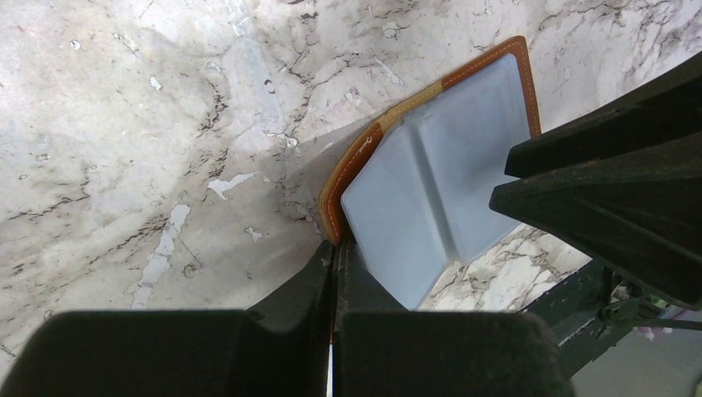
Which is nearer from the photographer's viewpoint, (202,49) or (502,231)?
(202,49)

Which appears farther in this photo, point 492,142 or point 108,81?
point 492,142

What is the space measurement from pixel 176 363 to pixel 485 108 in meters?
0.179

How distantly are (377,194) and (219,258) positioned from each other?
7.4cm

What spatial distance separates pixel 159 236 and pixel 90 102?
0.174ft

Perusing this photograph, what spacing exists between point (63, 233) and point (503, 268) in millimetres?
244

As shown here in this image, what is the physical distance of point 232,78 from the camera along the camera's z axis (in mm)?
136

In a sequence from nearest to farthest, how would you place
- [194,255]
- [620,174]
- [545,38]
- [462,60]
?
[620,174] → [194,255] → [462,60] → [545,38]

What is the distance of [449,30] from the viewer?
17.3 centimetres

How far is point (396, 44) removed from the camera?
163 millimetres

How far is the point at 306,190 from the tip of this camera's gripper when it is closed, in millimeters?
32

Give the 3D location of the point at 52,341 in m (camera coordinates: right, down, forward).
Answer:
(-0.027, 0.012, 0.032)

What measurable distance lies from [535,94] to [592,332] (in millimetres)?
252

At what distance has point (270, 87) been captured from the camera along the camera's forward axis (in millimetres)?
143

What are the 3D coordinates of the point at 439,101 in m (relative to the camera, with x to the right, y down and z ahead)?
(0.040, -0.049, 0.171)

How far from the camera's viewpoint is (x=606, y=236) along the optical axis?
13.8 cm

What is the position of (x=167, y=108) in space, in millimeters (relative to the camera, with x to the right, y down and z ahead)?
(-68, -34, 129)

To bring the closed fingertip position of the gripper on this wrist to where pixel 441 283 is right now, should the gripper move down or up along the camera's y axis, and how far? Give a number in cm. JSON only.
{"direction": "down", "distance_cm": 3.2}

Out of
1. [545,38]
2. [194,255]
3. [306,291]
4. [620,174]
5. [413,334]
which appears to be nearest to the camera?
[413,334]

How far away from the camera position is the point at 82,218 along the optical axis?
0.418 ft

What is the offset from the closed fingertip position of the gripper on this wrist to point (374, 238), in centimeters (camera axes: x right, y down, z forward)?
(1.6, -0.3, 0.3)

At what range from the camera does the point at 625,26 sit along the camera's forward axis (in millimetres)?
232

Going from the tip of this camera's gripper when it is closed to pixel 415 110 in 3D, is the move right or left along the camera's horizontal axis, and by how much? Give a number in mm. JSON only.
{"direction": "right", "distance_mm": 36}

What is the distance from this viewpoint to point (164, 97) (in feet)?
0.420

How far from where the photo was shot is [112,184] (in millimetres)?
129

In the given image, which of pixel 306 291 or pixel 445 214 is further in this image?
pixel 445 214

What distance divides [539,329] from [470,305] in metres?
0.229
